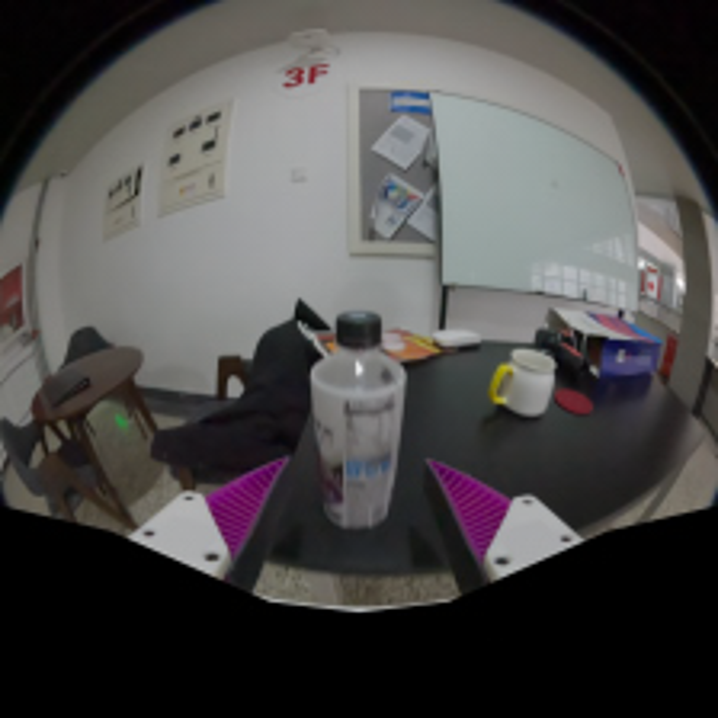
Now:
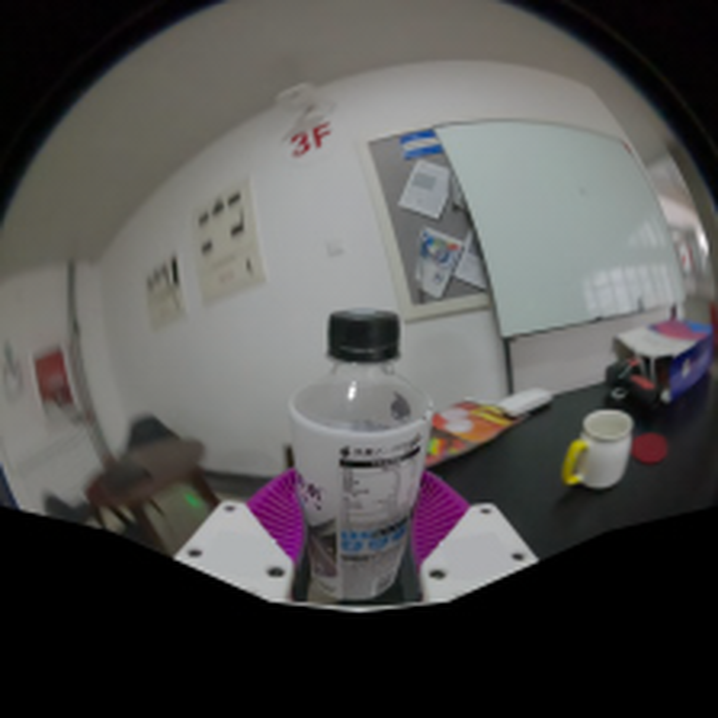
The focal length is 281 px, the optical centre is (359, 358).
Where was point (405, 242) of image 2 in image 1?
[368, 182]
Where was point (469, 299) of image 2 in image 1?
[417, 246]
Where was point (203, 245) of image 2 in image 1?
[171, 157]
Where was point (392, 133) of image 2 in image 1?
[387, 86]
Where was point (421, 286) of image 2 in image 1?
[373, 225]
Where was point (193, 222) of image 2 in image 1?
[167, 136]
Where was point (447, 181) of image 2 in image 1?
[424, 139]
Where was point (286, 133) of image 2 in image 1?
[284, 65]
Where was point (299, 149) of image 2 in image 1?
[292, 81]
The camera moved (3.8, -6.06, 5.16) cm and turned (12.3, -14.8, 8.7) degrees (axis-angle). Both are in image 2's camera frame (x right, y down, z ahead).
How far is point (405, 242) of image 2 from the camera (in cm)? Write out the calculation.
Same point in image 1: (368, 182)
Lens distortion: too large to triangulate
Depth ≈ 125.8 cm
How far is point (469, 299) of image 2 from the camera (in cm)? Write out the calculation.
Same point in image 1: (417, 246)
Lens distortion: too large to triangulate
Depth ≈ 123.3 cm
